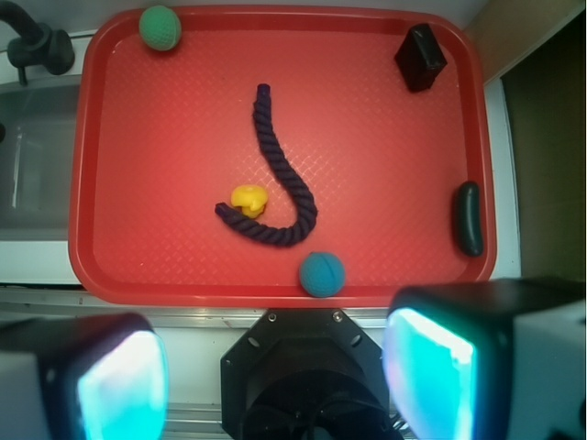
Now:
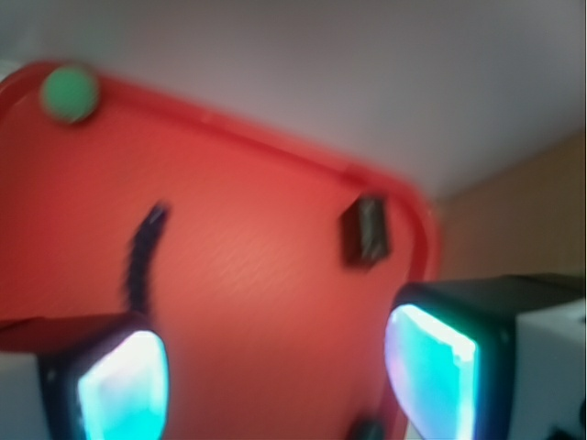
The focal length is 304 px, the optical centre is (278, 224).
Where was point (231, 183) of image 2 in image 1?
[306, 54]
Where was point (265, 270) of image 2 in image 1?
[355, 109]
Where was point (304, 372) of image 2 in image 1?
[407, 170]
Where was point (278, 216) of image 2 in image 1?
[350, 68]
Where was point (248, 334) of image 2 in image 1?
[358, 156]
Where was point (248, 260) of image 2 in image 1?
[340, 106]
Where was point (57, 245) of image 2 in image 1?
[199, 140]
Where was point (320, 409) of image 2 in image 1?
[427, 192]
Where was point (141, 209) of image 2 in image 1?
[249, 94]
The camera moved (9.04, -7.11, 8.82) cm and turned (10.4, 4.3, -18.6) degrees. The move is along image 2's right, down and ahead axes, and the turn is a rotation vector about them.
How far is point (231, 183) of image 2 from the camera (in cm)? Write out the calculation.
Match in image 1: (306, 54)
Lens distortion: small
With the camera's turn undone = (306, 54) rotated by (-10.4, -4.3, 18.6) degrees = (322, 133)
Disparity in x = 322 - 231 = 91 px
Pixels from centre = 322 - 278 = 44 px
Depth = (focal length · move right - pixels from centre · move ahead) / disparity = (304 · 9.04 - 44 · 8.82) / 91 = (2748.16 - 388.08) / 91 = 2360.08 / 91 = 25.9 cm
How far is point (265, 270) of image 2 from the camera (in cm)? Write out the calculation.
Match in image 1: (355, 109)
Lens distortion: small
With the camera's turn undone = (355, 109) rotated by (-10.4, -4.3, 18.6) degrees = (351, 194)
Disparity in x = 351 - 265 = 86 px
Pixels from centre = 351 - 278 = 73 px
Depth = (focal length · move right - pixels from centre · move ahead) / disparity = (304 · 9.04 - 73 · 8.82) / 86 = (2748.16 - 643.86) / 86 = 2104.3 / 86 = 24.5 cm
